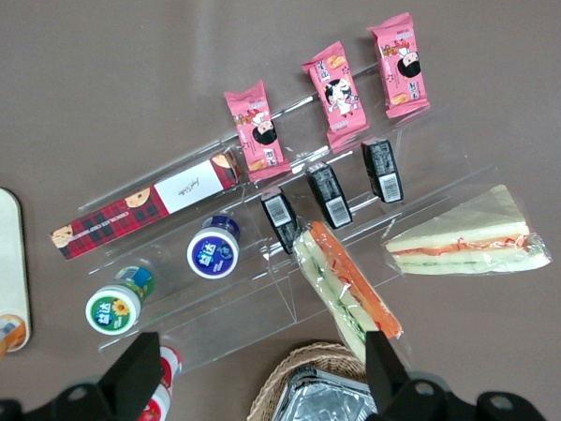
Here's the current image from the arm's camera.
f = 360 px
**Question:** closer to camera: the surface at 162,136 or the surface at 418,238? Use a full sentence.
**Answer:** In the depth comparison of the surface at 162,136 and the surface at 418,238, the closer one is the surface at 418,238.

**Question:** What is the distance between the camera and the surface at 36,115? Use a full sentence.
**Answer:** The surface at 36,115 has a depth from the camera of 523 mm.

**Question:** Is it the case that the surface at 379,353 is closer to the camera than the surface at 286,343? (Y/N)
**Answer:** Y

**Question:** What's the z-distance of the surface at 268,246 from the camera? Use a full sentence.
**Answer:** By my estimate, the surface at 268,246 is 560 mm from the camera.

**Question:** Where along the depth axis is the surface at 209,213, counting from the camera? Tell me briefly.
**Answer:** The camera depth at the surface at 209,213 is 543 mm.

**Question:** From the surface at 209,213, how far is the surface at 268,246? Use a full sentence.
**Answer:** The 3D distance between the surface at 209,213 and the surface at 268,246 comes to 103 mm.

